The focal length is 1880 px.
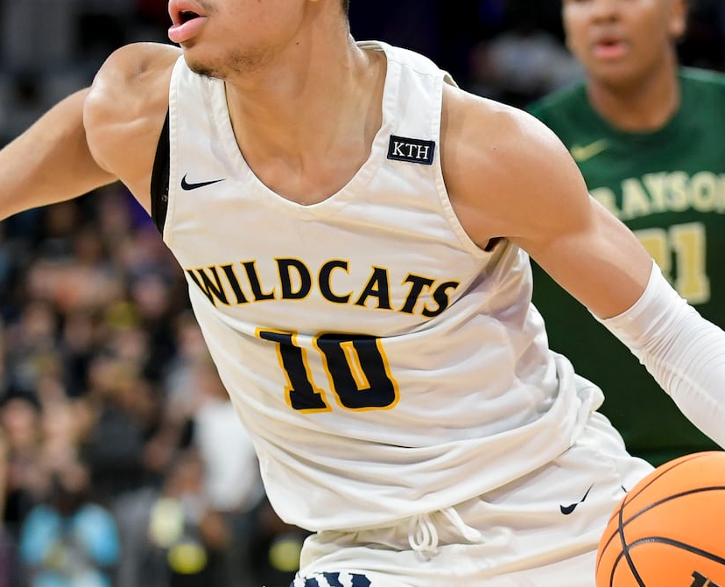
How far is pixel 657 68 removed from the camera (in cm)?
508

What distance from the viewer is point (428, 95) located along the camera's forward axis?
147 inches

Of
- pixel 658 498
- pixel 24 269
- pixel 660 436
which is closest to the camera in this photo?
pixel 658 498

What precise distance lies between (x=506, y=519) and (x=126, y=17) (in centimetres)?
1721

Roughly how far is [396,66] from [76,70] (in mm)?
16443

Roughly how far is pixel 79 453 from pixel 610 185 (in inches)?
366

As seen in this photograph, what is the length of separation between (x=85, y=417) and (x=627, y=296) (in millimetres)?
10787

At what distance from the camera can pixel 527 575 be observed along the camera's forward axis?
12.4 ft

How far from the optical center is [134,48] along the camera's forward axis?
400 centimetres

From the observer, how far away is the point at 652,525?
3523mm

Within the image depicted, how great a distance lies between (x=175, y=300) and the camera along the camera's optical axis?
53.1 feet

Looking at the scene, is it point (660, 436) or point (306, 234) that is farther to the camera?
point (660, 436)

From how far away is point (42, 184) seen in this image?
396 cm

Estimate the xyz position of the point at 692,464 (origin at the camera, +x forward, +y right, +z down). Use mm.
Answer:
(3582, 629, 327)

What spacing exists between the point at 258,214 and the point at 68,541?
9.52 m

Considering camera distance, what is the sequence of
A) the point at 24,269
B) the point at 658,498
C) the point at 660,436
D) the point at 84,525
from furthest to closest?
the point at 24,269, the point at 84,525, the point at 660,436, the point at 658,498

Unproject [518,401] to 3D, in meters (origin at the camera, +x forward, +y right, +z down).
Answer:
(3.87, 0.32, 0.22)

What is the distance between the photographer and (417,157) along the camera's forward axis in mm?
3677

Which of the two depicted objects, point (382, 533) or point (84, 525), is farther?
point (84, 525)

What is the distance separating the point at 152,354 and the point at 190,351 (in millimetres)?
598

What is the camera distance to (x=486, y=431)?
3834 mm

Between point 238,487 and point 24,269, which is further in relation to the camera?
point 24,269

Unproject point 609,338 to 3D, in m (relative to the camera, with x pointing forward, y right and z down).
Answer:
(4.80, 0.63, 0.12)
